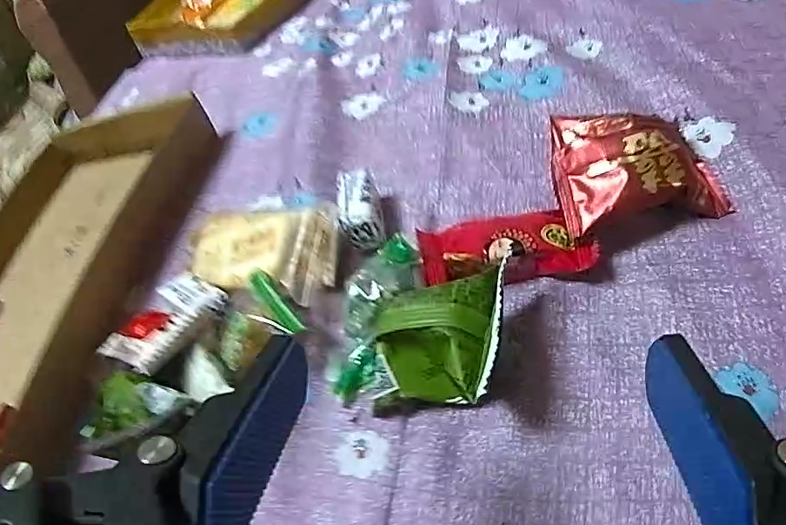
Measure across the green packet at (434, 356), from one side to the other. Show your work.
Physical size ≈ 3.9 cm
Edge pixels: (432, 402), (438, 285)
Size in the image = √((438 - 432)² + (402 - 285)²) = 117 px
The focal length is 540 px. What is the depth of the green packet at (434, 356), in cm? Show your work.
Depth = focal length × physical size / size in the image = 540 × 3.9 / 117 = 18.0 cm
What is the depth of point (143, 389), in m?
0.165
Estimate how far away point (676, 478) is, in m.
0.134
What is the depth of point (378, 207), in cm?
23.4
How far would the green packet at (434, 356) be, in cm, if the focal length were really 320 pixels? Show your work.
Depth = focal length × physical size / size in the image = 320 × 3.9 / 117 = 10.7 cm
